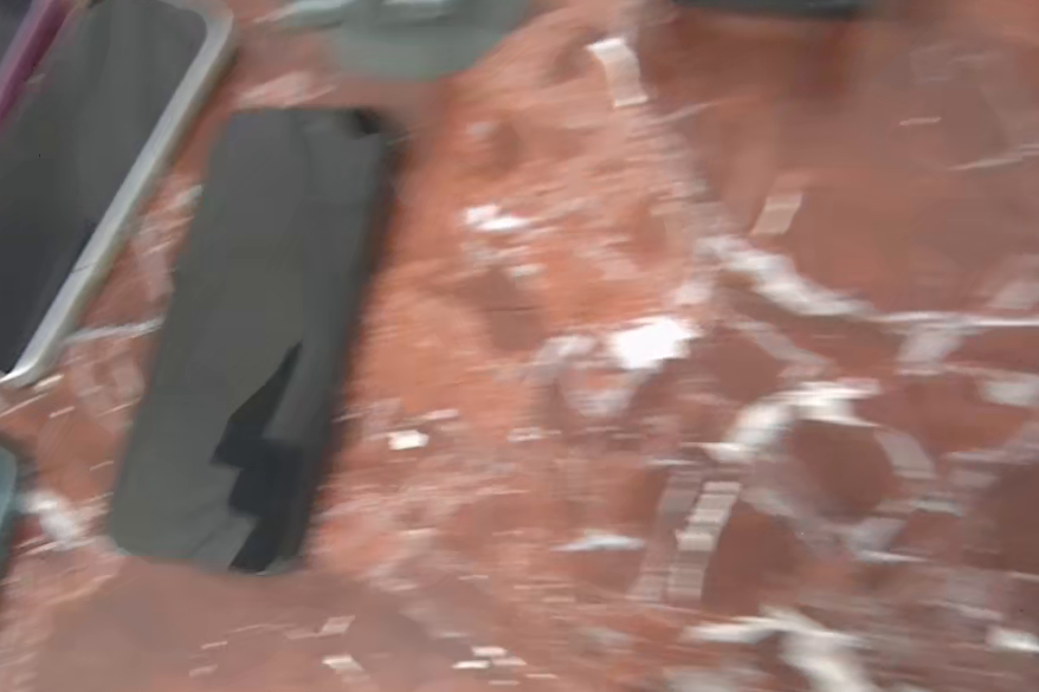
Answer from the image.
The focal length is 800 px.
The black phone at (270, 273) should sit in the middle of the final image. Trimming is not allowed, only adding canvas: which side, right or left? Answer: left
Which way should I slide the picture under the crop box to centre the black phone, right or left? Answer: right
